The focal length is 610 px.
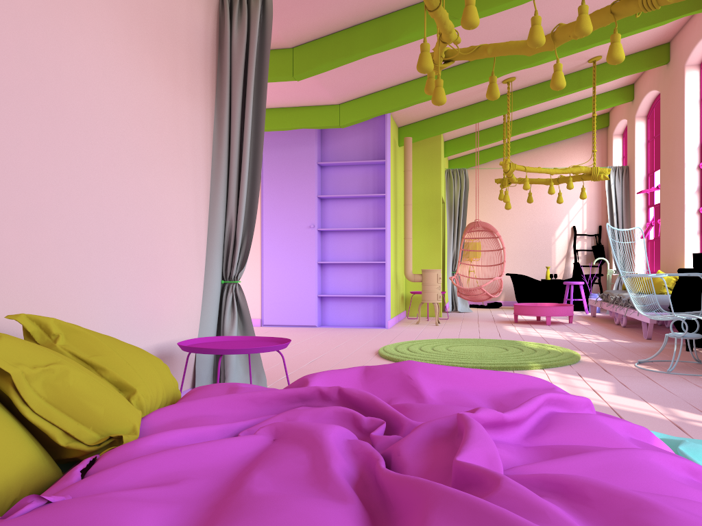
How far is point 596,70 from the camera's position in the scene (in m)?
9.03

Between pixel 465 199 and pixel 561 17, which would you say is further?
pixel 465 199

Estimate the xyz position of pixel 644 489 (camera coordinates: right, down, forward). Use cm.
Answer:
(63, 47, 131)

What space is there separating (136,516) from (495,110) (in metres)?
9.10

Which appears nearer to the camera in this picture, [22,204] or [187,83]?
[22,204]

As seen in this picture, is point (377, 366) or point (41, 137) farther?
point (41, 137)

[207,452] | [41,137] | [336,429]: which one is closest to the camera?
[207,452]

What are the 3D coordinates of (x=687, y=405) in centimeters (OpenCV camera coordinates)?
(206, 83, 372)

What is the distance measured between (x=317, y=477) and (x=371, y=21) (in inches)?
200

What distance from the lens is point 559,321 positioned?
9575 millimetres

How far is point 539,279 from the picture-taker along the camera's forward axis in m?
13.3

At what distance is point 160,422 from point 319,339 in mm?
5427

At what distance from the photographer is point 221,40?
13.5 feet

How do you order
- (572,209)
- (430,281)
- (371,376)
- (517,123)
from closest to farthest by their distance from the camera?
1. (371,376)
2. (430,281)
3. (517,123)
4. (572,209)

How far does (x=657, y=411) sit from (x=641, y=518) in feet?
9.27

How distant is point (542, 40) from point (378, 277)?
18.1ft

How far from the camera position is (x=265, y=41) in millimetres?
4045

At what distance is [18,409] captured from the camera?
156 centimetres

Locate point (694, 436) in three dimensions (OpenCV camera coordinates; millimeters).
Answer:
(1715, 834, 3039)

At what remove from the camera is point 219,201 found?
3981mm

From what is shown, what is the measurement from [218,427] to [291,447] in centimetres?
31

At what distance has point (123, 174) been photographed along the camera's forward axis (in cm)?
301

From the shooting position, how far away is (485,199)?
13.5 meters
